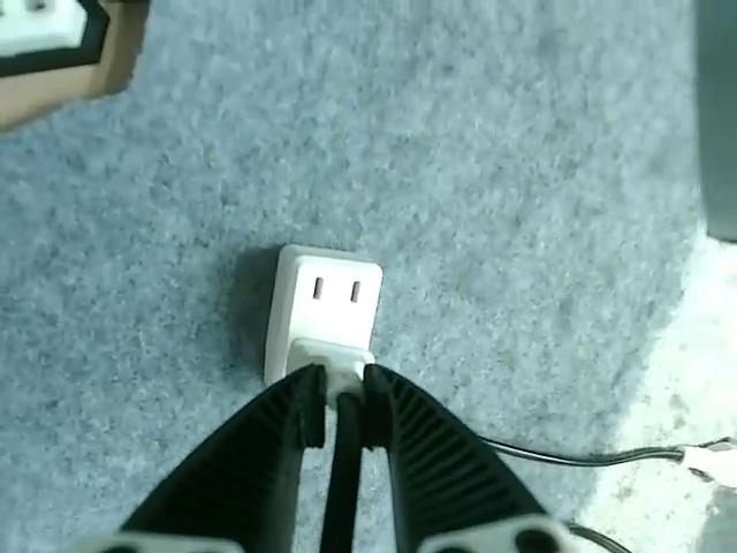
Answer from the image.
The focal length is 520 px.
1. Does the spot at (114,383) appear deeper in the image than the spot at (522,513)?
yes
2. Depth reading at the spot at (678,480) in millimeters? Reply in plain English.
It's about 220 mm away.
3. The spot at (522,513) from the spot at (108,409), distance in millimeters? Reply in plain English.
That's roughly 123 mm.
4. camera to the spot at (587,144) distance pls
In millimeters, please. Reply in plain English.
The spot at (587,144) sits about 169 mm away.
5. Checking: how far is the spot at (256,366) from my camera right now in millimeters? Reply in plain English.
Its depth is about 160 mm.
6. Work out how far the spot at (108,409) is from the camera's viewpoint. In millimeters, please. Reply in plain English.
Depth: 152 mm.
